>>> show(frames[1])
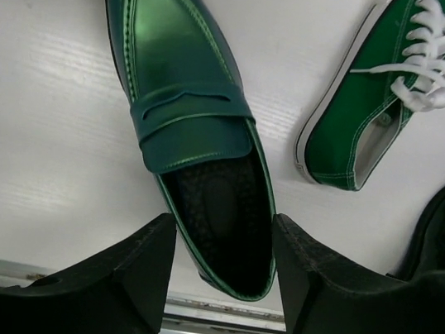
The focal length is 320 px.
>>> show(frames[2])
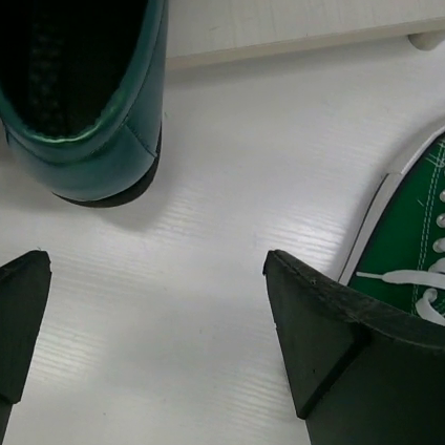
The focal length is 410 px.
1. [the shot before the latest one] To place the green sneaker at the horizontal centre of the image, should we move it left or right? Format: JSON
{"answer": "left"}
